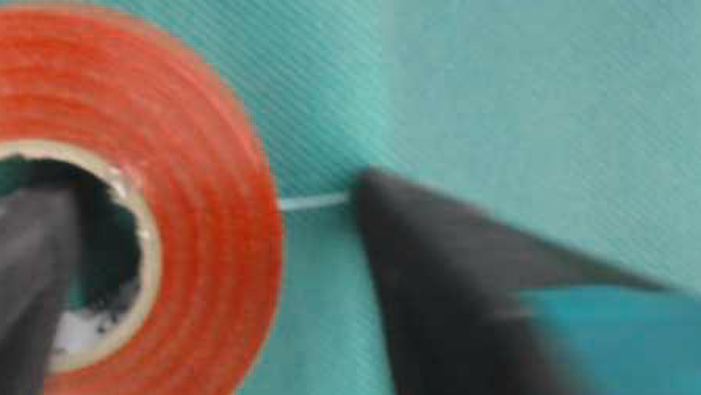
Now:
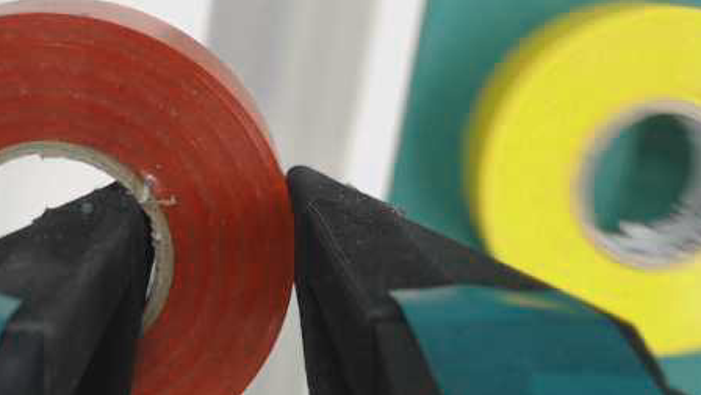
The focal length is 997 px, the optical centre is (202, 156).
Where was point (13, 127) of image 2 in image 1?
moved
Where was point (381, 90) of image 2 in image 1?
out of view
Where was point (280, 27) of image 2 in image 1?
out of view
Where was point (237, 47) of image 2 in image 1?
out of view
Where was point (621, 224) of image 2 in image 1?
out of view
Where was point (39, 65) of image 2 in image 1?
moved
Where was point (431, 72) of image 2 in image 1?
out of view
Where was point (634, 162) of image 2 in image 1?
out of view
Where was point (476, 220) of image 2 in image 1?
out of view
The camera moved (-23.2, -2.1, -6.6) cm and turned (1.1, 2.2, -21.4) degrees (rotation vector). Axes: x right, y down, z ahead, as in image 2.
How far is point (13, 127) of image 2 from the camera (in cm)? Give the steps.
In image 1: it moved, so can't triangulate
Depth: about 13.9 cm
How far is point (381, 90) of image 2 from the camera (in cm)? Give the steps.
In image 1: out of view, so can't triangulate
Depth: about 19.8 cm
